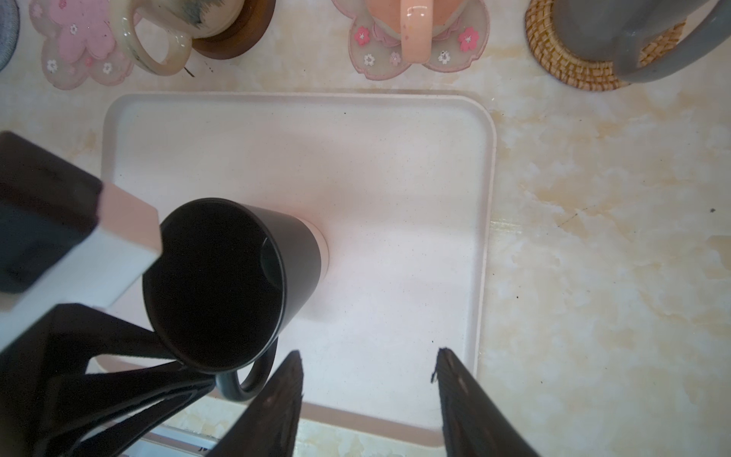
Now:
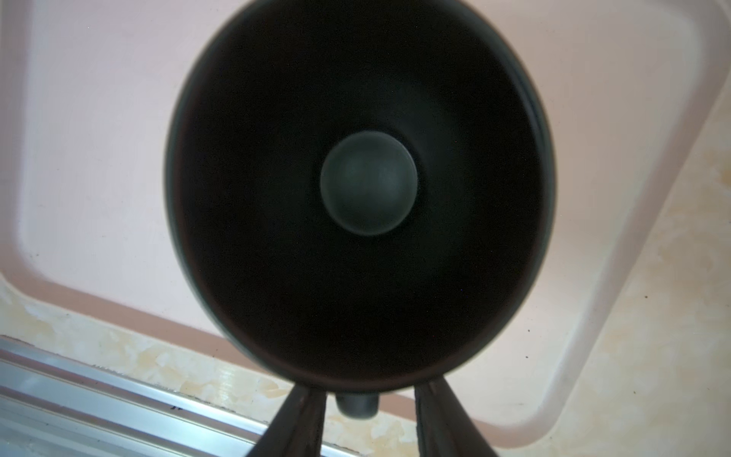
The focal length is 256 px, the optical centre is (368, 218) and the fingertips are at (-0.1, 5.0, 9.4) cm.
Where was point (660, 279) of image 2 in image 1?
[523, 281]
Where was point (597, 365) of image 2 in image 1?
[501, 362]
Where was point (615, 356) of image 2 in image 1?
[513, 352]
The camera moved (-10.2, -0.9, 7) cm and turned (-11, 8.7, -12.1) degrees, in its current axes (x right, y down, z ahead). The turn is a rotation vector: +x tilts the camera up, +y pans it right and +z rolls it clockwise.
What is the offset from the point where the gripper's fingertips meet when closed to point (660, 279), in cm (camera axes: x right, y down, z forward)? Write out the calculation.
In image 1: (523, 281)
Lens distortion: small
With the camera's turn undone = (523, 281) rotated by (11, -8.7, 12.1) degrees = (460, 252)
Shift in x = 460 − 660 = -200 px
Pixels from centre = 460 − 368 = 92 px
Depth = (focal length × move right − pixels from centre × move ahead) / shift = (256 × (-10.2) − 92 × 7) / (-200) = (-2611.2 − 644) / (-200) = -3255.2 / (-200) = 16.3 cm
Right of the camera ≈ 18.6 cm
Down from the camera ≈ 3.6 cm
Offset = (right, down, depth) − fingertips = (18.6, 3.6, 16.3) − (-0.1, 5.0, 9.4) = (18.7, -1.4, 6.9) cm
Would the fingertips close on that exact spot? no
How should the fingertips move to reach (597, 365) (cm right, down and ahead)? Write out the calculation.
In image 1: (501, 362)
Lens distortion: small
With the camera's turn undone = (501, 362) rotated by (11, -8.7, 12.1) degrees = (423, 314)
Shift in x = 423 − 597 = -174 px
Pixels from centre = 423 − 368 = 55 px
Depth = (focal length × move right − pixels from centre × move ahead) / shift = (256 × (-10.2) − 55 × 7) / (-174) = (-2611.2 − 385) / (-174) = -2996.2 / (-174) = 17.2 cm
Right of the camera ≈ 15.4 cm
Down from the camera ≈ 9.3 cm
Offset = (right, down, depth) − fingertips = (15.4, 9.3, 17.2) − (-0.1, 5.0, 9.4) = (15.5, 4.3, 7.8) cm
Would the fingertips close on that exact spot? no
